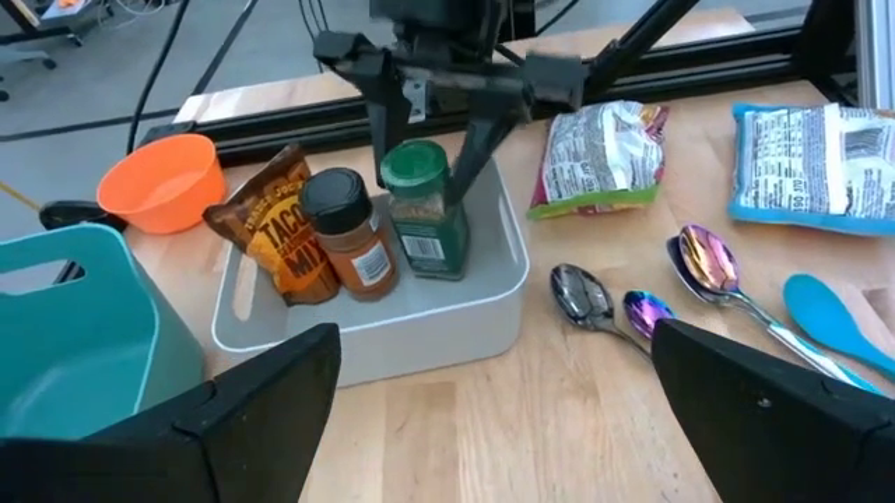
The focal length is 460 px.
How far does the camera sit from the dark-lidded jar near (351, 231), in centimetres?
29.6 centimetres
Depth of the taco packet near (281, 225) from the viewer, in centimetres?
30.7 centimetres
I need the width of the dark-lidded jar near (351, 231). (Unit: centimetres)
4.2 centimetres
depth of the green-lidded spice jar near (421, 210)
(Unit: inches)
11.7 inches
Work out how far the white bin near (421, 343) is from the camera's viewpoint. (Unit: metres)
0.284 metres
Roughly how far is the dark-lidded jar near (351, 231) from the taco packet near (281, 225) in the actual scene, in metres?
0.052 metres
